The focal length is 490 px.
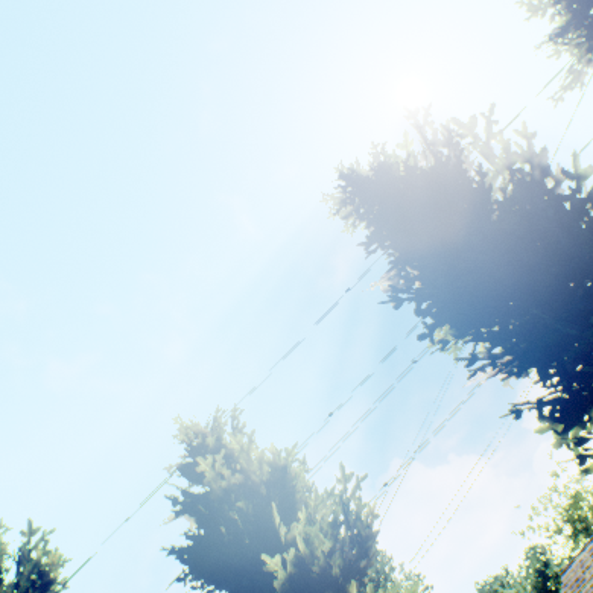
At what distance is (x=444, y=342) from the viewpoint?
704cm

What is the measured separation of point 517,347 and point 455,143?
3.80 meters

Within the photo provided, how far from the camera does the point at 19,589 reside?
29.9ft

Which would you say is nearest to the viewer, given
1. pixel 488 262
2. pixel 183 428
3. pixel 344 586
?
pixel 344 586

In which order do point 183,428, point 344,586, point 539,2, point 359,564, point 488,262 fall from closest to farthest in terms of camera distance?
1. point 344,586
2. point 488,262
3. point 359,564
4. point 183,428
5. point 539,2

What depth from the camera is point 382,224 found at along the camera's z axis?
29.2 ft

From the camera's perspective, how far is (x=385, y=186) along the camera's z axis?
25.7ft

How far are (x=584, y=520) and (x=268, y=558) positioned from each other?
249 feet

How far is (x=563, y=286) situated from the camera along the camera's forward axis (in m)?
6.40

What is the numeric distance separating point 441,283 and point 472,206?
1.56 m

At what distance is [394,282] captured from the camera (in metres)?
8.77

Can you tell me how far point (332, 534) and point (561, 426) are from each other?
12.1 ft

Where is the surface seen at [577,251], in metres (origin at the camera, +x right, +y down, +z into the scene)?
(3.66, -0.59, 6.21)

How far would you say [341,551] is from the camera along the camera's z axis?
6.85 m

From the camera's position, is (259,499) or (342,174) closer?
(259,499)

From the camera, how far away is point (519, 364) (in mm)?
6767

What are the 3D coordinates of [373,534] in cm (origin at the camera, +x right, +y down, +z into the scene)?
(109, 332, 679)

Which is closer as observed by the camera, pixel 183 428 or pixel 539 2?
pixel 183 428

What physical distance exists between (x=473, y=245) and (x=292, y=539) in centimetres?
471

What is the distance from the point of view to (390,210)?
29.6ft

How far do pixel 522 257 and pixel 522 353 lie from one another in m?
1.32

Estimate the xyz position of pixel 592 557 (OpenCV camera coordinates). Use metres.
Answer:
(15.01, 13.17, 24.22)
